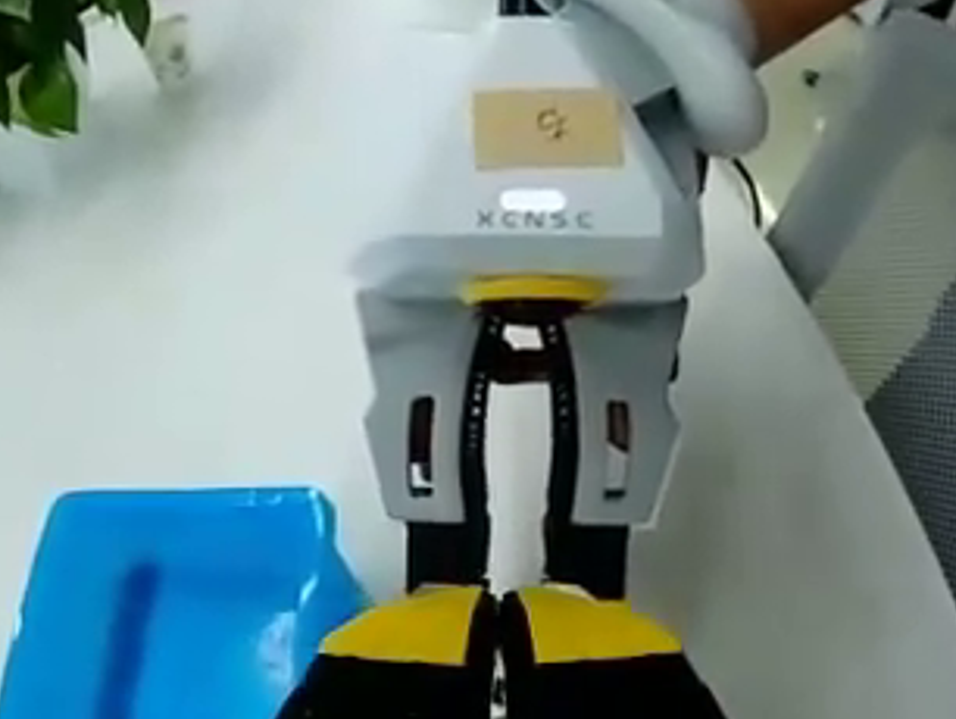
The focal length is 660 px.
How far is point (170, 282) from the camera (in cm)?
40.3
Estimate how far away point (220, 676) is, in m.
0.204
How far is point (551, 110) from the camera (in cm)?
10.9
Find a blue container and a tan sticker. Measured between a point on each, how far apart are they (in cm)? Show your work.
Blue container: at (179, 608), depth ≈ 22.7 cm
Tan sticker: at (526, 129), depth ≈ 10.8 cm
Difference across the image ≈ 20.7 cm
Depth difference = 22.7 − 10.8 = 11.9 cm
Distance = √(difference across the image² + depth difference²) = √(20.7² + 11.9²) = 23.9 cm
